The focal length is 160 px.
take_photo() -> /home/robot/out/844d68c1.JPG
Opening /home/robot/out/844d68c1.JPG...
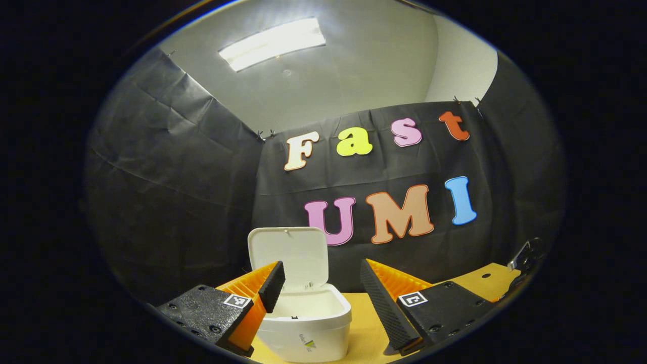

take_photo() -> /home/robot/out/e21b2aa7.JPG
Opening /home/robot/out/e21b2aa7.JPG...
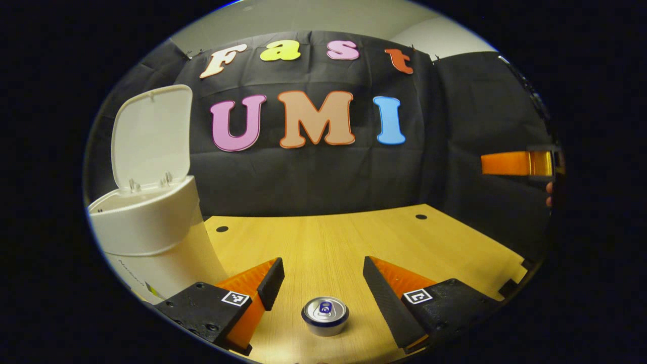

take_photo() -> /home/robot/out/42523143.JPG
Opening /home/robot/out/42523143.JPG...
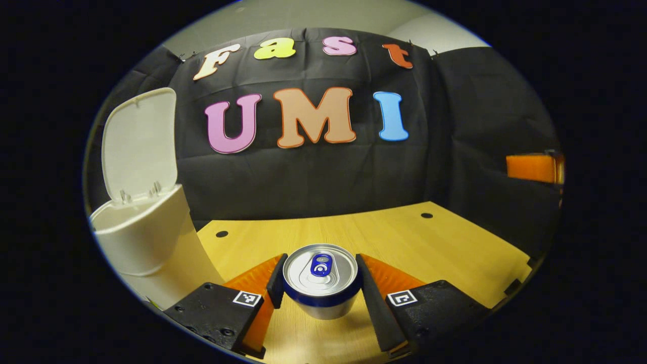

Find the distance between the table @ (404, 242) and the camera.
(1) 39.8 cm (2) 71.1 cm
1
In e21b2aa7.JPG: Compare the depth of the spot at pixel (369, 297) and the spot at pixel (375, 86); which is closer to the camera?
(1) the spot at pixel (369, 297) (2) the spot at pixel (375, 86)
1
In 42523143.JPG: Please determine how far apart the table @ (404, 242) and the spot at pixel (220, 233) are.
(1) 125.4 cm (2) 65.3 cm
2
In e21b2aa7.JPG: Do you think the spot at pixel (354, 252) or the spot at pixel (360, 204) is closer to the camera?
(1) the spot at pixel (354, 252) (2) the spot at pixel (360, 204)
1
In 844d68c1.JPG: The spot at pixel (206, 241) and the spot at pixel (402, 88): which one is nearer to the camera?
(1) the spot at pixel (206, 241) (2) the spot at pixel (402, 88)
1
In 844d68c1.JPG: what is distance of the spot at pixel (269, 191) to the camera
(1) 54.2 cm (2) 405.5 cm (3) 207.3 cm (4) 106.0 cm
4
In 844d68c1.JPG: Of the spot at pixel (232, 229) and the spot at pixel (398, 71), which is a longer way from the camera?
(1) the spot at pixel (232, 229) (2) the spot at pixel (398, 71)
2
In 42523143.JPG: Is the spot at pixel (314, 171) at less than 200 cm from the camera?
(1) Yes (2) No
1
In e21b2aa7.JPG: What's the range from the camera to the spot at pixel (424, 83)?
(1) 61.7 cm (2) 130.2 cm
1
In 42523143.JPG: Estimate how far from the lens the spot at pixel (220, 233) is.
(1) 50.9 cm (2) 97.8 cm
1
